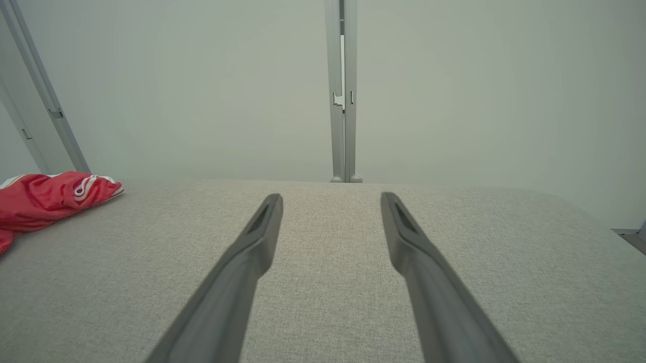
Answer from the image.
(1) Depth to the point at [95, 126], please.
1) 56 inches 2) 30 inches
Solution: 2
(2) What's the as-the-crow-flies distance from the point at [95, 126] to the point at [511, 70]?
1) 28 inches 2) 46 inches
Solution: 2
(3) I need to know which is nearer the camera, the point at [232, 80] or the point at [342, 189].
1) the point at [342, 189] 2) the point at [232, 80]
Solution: 1
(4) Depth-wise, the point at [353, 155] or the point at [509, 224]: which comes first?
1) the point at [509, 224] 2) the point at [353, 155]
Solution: 1
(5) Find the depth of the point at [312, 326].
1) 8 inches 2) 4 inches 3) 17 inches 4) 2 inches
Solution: 1
